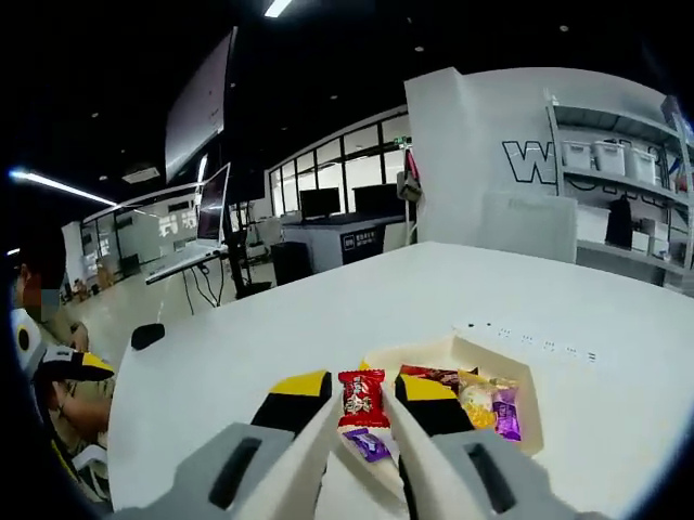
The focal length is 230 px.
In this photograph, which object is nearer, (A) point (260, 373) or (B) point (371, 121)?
(A) point (260, 373)

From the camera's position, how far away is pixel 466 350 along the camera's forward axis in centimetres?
25.5

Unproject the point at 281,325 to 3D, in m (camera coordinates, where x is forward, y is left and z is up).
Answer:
(0.411, 0.153, -0.103)

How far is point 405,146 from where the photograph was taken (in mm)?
3107

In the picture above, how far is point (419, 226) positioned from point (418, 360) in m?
2.52

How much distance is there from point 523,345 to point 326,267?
7.198 feet

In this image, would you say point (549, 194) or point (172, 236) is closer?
point (549, 194)

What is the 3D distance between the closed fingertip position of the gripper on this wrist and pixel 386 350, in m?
0.15

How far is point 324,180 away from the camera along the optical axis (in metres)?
4.49

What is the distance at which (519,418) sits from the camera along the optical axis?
5.76 inches

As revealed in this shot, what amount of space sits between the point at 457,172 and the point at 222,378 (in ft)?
8.40

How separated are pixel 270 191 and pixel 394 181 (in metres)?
3.19

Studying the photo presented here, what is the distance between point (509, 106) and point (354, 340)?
274.8cm

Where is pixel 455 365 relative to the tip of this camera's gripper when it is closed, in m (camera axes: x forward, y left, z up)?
(0.125, -0.108, -0.062)

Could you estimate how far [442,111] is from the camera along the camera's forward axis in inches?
77.56

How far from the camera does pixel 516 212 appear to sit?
1.91 m

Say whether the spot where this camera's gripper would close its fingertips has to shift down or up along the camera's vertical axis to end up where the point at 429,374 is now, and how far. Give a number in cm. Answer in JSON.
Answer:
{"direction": "down", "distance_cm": 6.1}

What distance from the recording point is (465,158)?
2.03m

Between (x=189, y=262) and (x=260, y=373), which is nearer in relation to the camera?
(x=260, y=373)

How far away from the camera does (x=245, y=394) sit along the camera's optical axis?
23.7 cm

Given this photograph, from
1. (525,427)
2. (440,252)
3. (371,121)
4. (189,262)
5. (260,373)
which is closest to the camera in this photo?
(525,427)

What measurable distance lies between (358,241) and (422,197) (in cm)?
93.8

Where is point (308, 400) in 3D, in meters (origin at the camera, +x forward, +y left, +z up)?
(0.075, 0.020, -0.048)

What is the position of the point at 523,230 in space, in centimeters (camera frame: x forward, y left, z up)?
(190.9, -167.7, 43.3)

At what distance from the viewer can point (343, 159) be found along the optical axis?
4.03 meters

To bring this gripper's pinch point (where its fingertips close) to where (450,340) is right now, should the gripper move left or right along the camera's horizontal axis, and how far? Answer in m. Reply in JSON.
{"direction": "right", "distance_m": 0.106}

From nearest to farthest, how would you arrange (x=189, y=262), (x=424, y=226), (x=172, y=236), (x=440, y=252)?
(x=189, y=262), (x=440, y=252), (x=424, y=226), (x=172, y=236)
